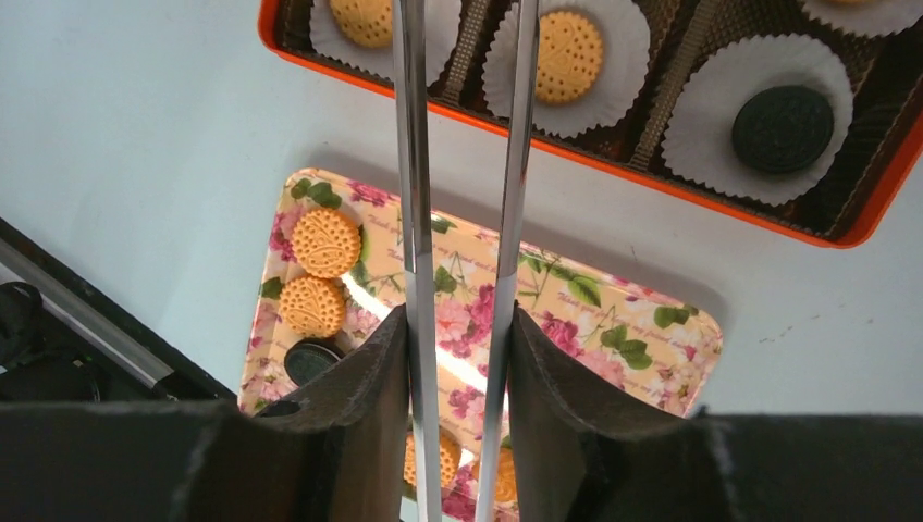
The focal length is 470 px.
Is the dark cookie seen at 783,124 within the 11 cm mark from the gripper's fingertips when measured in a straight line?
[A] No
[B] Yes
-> [A] No
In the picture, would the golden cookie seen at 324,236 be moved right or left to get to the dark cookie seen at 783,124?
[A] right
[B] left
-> [A] right
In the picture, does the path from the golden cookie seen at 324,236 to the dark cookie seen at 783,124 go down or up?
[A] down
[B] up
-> [B] up
